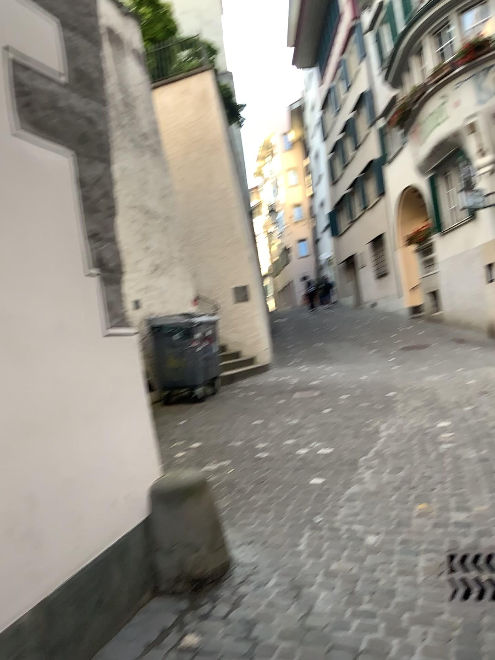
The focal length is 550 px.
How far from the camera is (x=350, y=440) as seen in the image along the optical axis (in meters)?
4.82

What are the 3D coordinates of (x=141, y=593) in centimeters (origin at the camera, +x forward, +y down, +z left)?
(249, 123, 47)

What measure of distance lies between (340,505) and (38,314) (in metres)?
2.17

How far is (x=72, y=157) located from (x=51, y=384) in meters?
1.05

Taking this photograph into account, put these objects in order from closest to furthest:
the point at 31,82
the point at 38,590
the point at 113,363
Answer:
the point at 38,590 → the point at 31,82 → the point at 113,363

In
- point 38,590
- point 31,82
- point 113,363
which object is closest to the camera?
point 38,590

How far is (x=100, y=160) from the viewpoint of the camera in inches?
107

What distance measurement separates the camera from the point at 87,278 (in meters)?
2.52

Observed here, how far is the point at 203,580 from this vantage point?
2545 millimetres

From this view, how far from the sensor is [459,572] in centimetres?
244

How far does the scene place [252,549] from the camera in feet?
9.45

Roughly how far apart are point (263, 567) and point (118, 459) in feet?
2.90

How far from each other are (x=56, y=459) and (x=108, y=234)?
1134 mm

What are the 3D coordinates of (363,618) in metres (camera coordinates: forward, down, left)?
(2.16, 1.16, -0.46)

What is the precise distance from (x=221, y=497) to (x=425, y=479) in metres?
1.37

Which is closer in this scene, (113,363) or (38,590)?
(38,590)

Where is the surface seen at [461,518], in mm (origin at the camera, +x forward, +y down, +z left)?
(3012, 1071, -1179)

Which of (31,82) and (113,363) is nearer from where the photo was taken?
(31,82)

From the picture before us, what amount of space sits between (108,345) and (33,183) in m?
0.79

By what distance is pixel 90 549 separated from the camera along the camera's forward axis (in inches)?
88.1

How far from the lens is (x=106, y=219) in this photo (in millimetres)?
2727

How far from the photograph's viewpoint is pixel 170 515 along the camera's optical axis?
2.55 metres
